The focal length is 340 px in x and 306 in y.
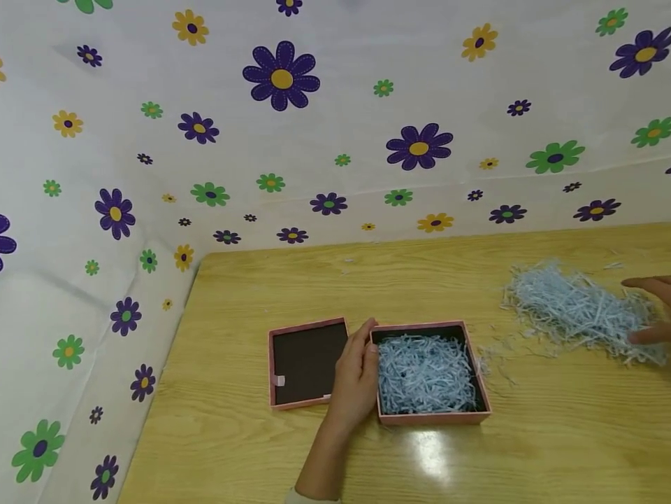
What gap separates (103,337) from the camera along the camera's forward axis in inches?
20.95

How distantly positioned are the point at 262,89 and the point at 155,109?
165mm

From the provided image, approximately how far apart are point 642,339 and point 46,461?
0.823 metres

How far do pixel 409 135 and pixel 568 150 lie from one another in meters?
0.234

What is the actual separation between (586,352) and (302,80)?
61.4 centimetres

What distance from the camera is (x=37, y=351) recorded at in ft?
1.387

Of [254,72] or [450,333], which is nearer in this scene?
[254,72]

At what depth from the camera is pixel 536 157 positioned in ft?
1.826

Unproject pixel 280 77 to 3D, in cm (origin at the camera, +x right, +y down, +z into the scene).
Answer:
(-7.3, -25.1, 44.3)

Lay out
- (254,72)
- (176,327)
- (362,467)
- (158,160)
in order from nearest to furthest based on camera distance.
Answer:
(254,72) < (362,467) < (158,160) < (176,327)

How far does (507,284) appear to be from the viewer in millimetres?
652

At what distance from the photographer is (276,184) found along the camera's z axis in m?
0.620

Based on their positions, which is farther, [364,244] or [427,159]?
[364,244]

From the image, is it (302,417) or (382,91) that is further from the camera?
(302,417)

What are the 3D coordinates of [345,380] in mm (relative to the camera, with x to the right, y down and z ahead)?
(12, 198, 481)

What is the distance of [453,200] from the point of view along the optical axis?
0.649 meters

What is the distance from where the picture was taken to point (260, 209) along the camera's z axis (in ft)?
2.264

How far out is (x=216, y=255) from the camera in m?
0.829

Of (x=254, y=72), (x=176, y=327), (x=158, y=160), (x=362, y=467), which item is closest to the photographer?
(x=254, y=72)

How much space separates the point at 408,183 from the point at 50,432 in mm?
662

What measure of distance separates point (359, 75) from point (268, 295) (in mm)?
485

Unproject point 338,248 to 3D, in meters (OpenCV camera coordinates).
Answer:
(0.005, -0.009, 0.779)

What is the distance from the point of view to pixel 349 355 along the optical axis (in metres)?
0.506
